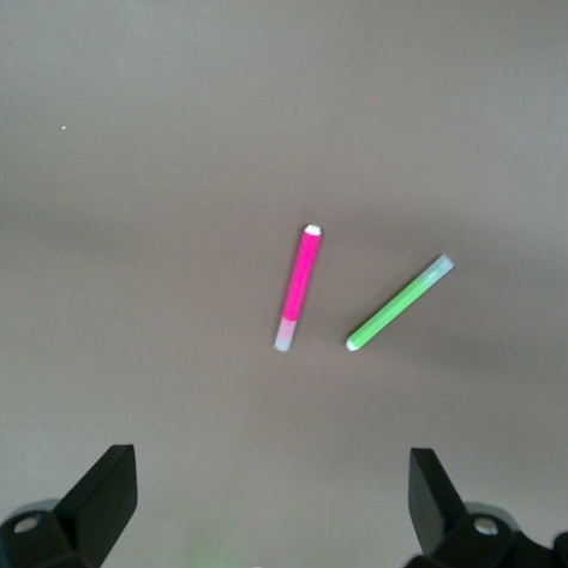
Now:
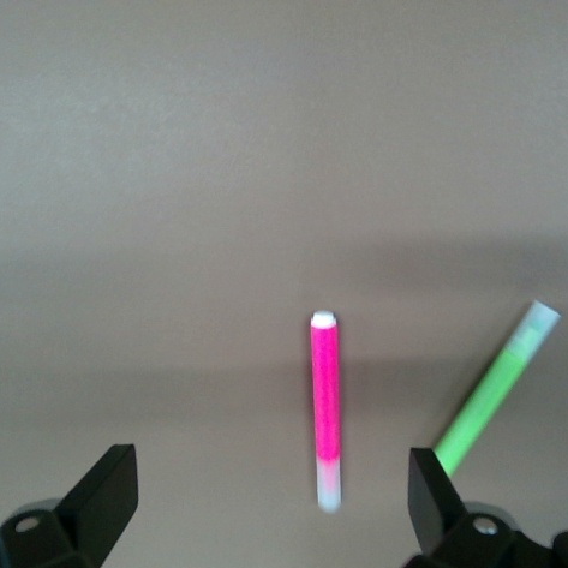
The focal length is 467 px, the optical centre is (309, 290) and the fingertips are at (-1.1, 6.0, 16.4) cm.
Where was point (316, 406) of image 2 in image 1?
[292, 283]
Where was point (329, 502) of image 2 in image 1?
[282, 346]
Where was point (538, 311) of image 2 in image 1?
[443, 260]
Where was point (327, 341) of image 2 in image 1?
[312, 244]
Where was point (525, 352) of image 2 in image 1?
[427, 283]
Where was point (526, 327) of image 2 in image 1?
[433, 268]
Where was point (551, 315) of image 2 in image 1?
[450, 264]
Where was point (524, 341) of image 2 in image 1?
[428, 277]
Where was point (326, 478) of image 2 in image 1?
[284, 331]
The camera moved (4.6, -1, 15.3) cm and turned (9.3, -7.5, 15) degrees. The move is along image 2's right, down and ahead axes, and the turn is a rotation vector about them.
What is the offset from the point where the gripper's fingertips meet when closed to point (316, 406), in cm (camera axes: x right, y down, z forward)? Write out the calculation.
Match in image 1: (292, 283)
Lens distortion: small
With the camera's turn undone = (292, 283) rotated by (-9.3, 7.5, -15) degrees = (362, 355)
Parallax in y = 355 - 406 = -51 px
Pixels from centre = 355 - 290 = 65 px
Depth = (focal length · move down - pixels from centre · move ahead) / parallax = (467 · (-1) - 65 · 15.3) / (-51) = (-467 - 994.5) / (-51) = -1461.5 / (-51) = 28.7 cm
Right of the camera = (x - centre x) · depth / focal length = (316 - 309) · 28.7 / 467 = 0.4 cm
Down from the camera = (y - centre y) · depth / focal length = (406 - 290) · 28.7 / 467 = 7.1 cm
From the fingertips = (right, down, depth) - fingertips = (0.4, 7.1, 28.7) - (-1.1, 6.0, 16.4) = (1.5, 1.1, 12.3) cm
If I closed now, would that point be between the fingertips? no
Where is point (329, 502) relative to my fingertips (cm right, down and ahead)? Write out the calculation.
Match in image 1: (282, 346)
Lens distortion: small
With the camera's turn undone = (282, 346) rotated by (-9.3, 7.5, -15) degrees = (369, 422)
Parallax in y = 422 - 502 = -80 px
Pixels from centre = 422 - 290 = 132 px
Depth = (focal length · move down - pixels from centre · move ahead) / parallax = (467 · (-1) - 132 · 15.3) / (-80) = (-467 - 2019.6) / (-80) = -2486.6 / (-80) = 31.1 cm
Right of the camera ≈ 1.4 cm
Down from the camera ≈ 14.3 cm
From the fingertips = (right, down, depth) - fingertips = (1.4, 14.3, 31.1) - (-1.1, 6.0, 16.4) = (2.5, 8.3, 14.7) cm
If I closed now, would that point be between the fingertips? no
